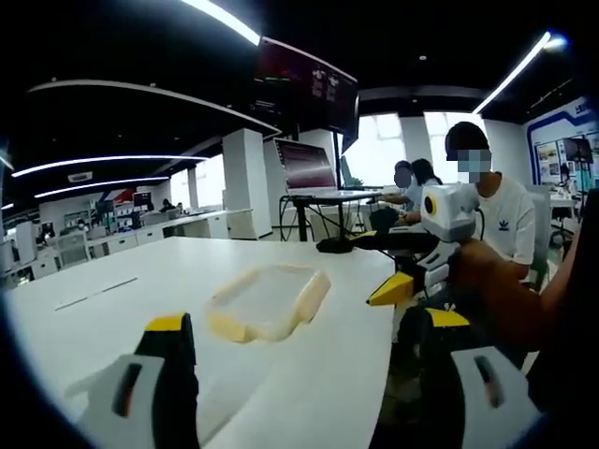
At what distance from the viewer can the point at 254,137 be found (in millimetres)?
4200

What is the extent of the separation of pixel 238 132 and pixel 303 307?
14.956 ft

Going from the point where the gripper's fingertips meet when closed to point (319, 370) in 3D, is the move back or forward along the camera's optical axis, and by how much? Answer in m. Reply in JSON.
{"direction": "forward", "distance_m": 0.020}

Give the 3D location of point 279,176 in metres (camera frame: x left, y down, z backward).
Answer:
(0.634, -1.185, -4.854)

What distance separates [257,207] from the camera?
4.241 metres

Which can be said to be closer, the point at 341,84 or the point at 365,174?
the point at 341,84

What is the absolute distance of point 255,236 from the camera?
4080mm

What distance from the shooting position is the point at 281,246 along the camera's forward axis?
61.5 centimetres

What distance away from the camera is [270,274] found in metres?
0.390

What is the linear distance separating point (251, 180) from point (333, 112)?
137.93 inches

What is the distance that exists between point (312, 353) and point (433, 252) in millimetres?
177

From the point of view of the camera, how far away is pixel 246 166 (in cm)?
397.0

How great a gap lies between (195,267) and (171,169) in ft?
21.293

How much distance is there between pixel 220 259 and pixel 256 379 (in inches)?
17.10

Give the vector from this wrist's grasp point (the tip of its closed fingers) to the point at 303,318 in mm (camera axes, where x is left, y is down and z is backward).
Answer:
(-1, 68, -102)

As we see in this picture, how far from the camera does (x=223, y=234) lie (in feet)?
9.557

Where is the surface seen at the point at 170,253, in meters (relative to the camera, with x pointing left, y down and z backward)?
(0.508, 0.116, -0.621)

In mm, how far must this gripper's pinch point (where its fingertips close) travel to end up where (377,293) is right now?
90

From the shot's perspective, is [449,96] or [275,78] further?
[449,96]

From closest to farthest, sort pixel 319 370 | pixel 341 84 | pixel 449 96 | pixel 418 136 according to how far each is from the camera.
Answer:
1. pixel 319 370
2. pixel 341 84
3. pixel 449 96
4. pixel 418 136

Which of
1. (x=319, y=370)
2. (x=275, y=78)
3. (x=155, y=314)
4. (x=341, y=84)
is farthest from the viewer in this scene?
(x=341, y=84)

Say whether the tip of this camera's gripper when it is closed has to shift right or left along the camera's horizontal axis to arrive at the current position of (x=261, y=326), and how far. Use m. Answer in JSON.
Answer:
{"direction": "left", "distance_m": 0.050}

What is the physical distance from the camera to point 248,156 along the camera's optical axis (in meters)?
4.022

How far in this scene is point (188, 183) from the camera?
5.307 meters

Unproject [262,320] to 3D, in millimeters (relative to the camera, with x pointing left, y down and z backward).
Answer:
(55, 126, -232)

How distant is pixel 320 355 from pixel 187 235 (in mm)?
3357

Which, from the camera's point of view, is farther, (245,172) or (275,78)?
(245,172)
